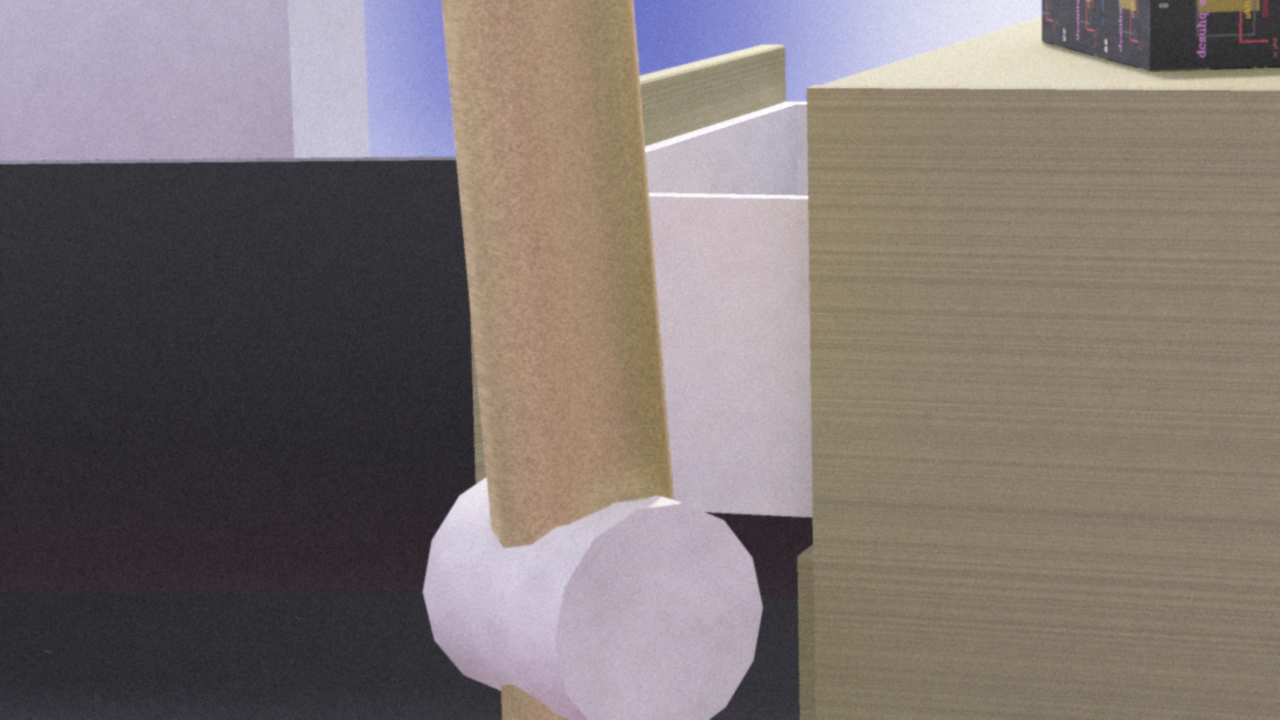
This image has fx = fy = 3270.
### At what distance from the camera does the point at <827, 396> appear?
1.21 meters

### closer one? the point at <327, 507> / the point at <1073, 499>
the point at <1073, 499>

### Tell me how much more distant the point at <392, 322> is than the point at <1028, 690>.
0.81 meters

